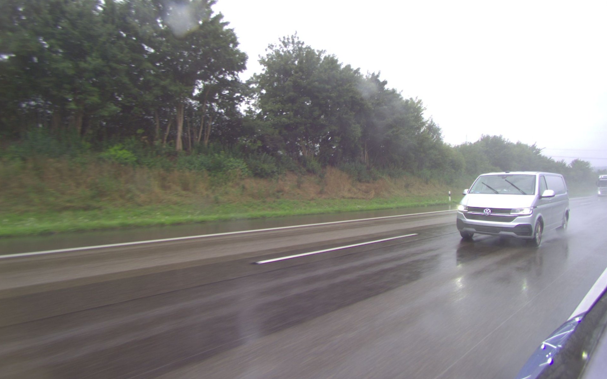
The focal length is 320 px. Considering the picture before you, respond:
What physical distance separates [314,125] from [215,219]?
16408 mm

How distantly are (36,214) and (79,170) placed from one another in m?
2.81

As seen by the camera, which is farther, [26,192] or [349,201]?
[349,201]

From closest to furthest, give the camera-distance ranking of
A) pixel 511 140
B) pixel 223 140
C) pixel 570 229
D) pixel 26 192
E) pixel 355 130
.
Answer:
pixel 570 229 → pixel 26 192 → pixel 223 140 → pixel 355 130 → pixel 511 140

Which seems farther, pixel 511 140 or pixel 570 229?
pixel 511 140

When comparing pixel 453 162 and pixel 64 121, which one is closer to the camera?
pixel 64 121

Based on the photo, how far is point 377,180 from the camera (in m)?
30.1

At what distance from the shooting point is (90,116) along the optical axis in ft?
56.1

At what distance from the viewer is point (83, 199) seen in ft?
44.0

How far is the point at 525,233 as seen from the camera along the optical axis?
792cm

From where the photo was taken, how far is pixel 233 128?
23.7m

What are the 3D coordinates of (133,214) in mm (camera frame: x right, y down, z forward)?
(-7450, 1047, 13775)

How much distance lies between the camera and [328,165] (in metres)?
28.7

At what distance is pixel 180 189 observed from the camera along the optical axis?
16896 mm

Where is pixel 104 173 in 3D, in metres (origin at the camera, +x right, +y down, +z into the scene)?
(-9.49, -0.72, 14.90)

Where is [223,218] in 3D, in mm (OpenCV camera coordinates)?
(-3599, 1260, 14158)

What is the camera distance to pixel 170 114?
68.4 ft

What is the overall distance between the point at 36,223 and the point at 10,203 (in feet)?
5.65

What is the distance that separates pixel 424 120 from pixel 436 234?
2986cm

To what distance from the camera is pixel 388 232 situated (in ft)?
32.9

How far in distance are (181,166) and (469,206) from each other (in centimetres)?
1477

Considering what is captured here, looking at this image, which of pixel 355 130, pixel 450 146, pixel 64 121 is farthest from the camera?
pixel 450 146

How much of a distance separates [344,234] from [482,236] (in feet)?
12.2
